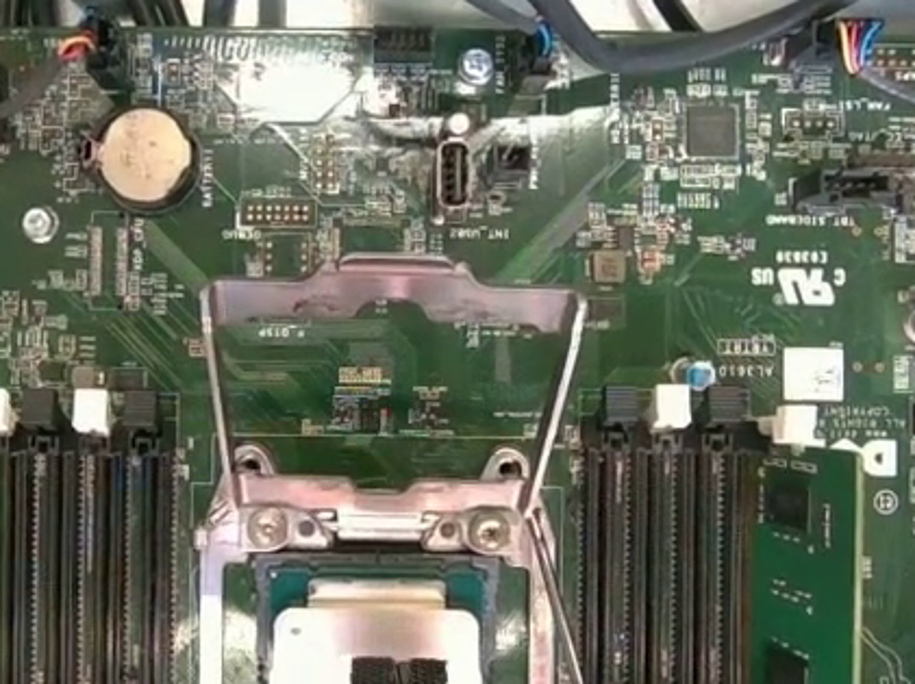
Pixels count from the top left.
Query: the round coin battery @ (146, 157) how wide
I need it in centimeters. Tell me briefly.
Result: In reality, the round coin battery @ (146, 157) is 2.4 centimeters wide.
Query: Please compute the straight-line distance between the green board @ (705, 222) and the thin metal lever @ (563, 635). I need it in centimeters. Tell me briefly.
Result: The green board @ (705, 222) and the thin metal lever @ (563, 635) are 9.4 centimeters apart.
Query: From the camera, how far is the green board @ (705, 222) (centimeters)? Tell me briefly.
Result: The z-distance from the camera to the green board @ (705, 222) is 18.6 centimeters.
